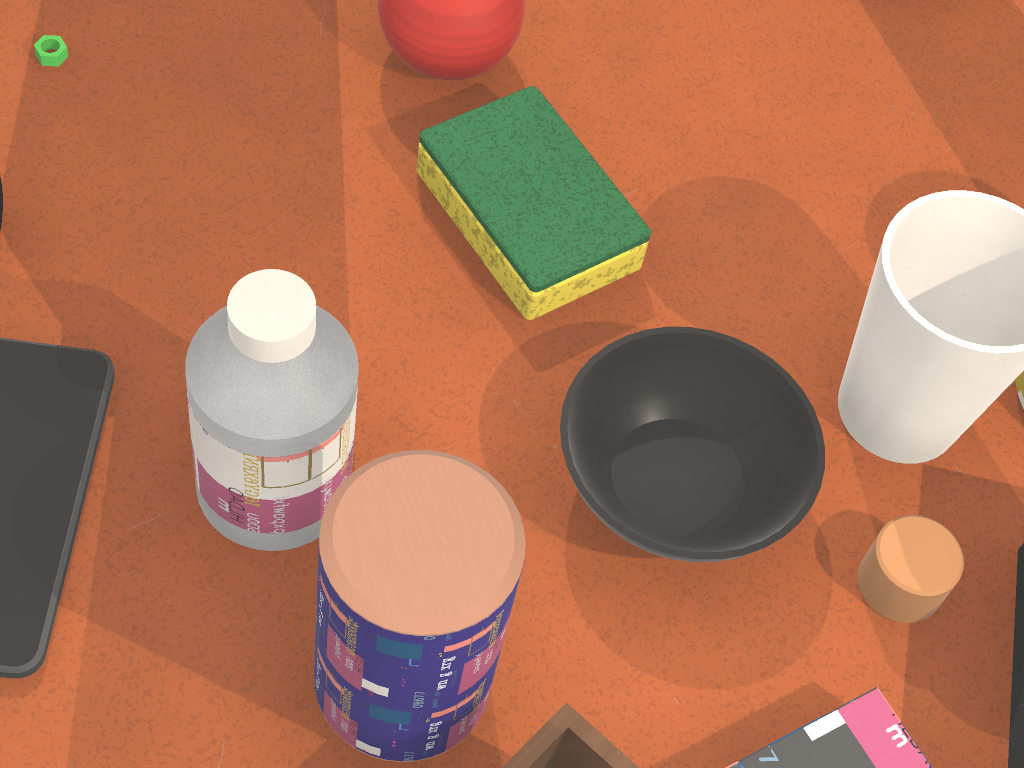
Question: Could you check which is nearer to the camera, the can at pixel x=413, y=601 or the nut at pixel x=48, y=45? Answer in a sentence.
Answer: Of the two, the can at pixel x=413, y=601 and the nut at pixel x=48, y=45, the one nearest the camera is the can.

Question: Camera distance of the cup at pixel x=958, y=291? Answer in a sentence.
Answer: From the viewpoint of this photo, the cup at pixel x=958, y=291 is 0.710 m away.

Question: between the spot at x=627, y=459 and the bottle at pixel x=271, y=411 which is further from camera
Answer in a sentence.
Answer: Seen from the camera, of the spot at x=627, y=459 and the bottle at pixel x=271, y=411 the further one is the spot at x=627, y=459.

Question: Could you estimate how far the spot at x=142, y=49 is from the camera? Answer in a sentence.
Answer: Seen from the camera, the spot at x=142, y=49 lies at a depth of 0.799 m.

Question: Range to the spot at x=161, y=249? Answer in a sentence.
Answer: The spot at x=161, y=249 has a depth from the camera of 0.741 m.

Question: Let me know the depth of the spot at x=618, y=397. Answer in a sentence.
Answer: The distance between the lens and the spot at x=618, y=397 is 0.709 m.

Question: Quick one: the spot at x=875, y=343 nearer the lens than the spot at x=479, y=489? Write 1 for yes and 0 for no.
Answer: 0

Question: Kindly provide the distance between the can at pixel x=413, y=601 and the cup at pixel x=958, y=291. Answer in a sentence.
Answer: The cup at pixel x=958, y=291 lies at a distance from the can at pixel x=413, y=601 of about 0.298 m.

